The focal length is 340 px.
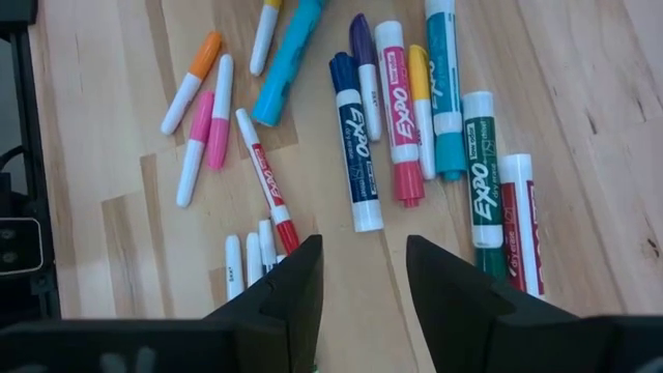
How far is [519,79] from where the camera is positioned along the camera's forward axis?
0.212 m

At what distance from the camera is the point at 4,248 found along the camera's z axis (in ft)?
0.817

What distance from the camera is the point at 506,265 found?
0.192 m

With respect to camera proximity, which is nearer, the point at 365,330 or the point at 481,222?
the point at 481,222

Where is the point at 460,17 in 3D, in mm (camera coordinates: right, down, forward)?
(86, -115, 224)

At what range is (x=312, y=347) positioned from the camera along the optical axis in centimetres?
8.3

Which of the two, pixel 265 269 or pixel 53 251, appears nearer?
pixel 265 269

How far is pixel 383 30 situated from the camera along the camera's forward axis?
0.713 feet

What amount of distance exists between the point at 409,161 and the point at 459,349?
147 mm

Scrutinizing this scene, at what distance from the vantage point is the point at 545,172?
0.671 ft

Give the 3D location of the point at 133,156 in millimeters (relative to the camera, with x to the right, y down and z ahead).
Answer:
(-163, -26, 272)

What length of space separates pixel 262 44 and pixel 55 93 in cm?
20.3

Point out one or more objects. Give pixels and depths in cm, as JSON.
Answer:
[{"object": "whiteboard markers", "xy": [408, 123], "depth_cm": 20.9}]

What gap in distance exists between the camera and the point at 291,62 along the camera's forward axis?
234 mm

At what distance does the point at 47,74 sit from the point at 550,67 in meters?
0.406

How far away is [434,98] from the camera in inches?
8.23

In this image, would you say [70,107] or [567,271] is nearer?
[567,271]

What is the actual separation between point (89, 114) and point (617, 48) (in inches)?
15.40
